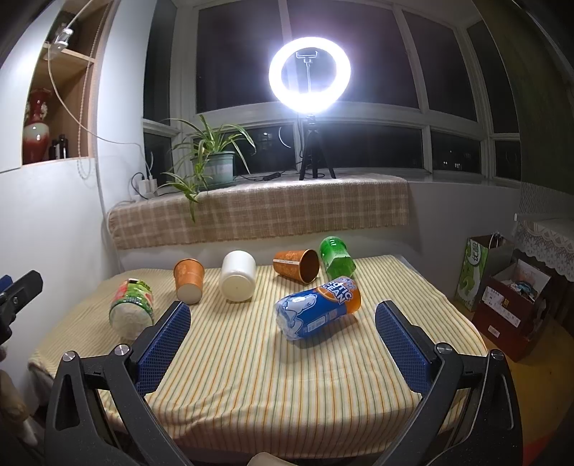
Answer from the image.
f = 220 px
<question>What's the front-to-back distance from pixel (139, 78) to pixel (302, 142), relative to the camera?</question>
<answer>21.9 in</answer>
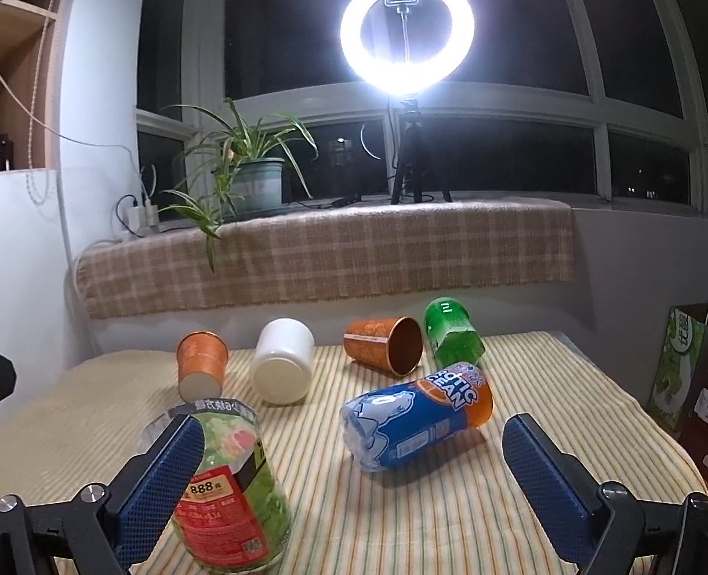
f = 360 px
<question>What's the front-to-back distance from pixel (390, 352) to pixel (331, 160), relative to the camera?</question>
<answer>32.7 in</answer>
